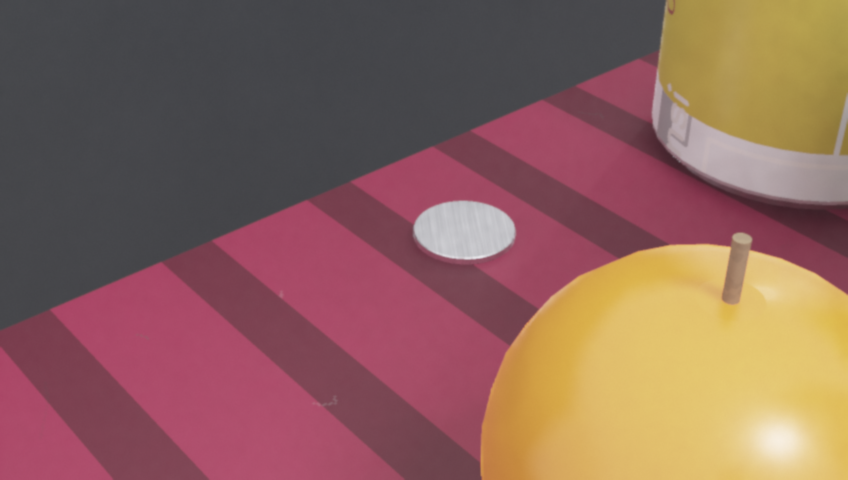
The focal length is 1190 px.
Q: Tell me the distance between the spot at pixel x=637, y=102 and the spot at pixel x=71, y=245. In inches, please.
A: 12.7
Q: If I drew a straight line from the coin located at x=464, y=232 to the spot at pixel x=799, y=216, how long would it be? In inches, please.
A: 3.3
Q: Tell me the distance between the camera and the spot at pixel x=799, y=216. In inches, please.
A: 11.4
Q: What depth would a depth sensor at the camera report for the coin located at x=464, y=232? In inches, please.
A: 11.1
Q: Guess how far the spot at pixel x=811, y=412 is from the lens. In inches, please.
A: 6.0
